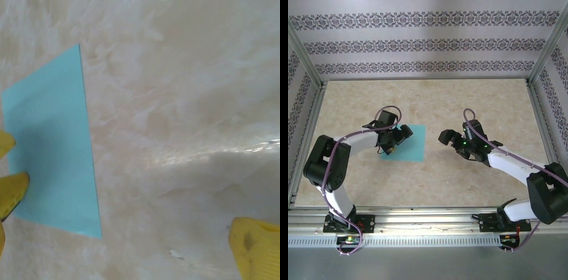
How far are the pincers' tips from the paper near 54,169? (Unit: centimetres) Format: JSON
Answer:
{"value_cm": 19.3}
